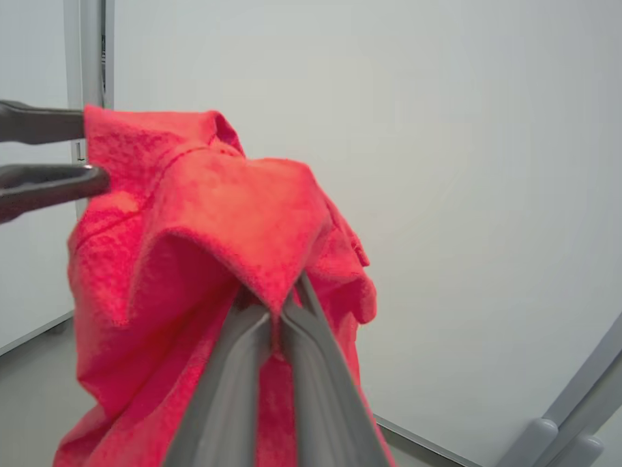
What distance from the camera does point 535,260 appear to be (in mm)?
538

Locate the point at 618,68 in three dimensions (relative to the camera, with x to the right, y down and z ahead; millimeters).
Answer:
(376, -201, 451)

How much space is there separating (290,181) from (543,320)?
1.959 feet

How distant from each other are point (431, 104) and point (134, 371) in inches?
21.26

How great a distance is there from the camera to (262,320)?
0.271ft

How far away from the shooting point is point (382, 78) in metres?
0.540

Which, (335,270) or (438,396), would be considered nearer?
(335,270)

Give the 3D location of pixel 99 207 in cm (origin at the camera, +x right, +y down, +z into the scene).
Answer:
(-8.0, -1.0, 11.8)

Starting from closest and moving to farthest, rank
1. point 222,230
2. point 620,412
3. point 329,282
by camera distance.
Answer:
point 222,230, point 329,282, point 620,412

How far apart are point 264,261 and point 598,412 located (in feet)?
2.388

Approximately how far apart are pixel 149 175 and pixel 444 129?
1.642ft

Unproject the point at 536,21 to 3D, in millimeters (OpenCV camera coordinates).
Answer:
(283, -267, 465)

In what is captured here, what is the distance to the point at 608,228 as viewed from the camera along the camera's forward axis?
49.9 cm

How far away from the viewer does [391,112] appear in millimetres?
550

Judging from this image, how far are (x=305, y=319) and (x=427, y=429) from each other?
734 mm

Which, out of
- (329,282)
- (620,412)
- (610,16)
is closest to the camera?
(329,282)

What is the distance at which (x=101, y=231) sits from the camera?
0.373 feet

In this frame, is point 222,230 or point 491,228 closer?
point 222,230

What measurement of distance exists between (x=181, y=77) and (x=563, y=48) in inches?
23.78

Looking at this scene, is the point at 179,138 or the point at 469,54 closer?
the point at 179,138

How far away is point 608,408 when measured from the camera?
549 millimetres

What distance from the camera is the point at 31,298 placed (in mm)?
616

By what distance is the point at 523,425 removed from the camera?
601 mm
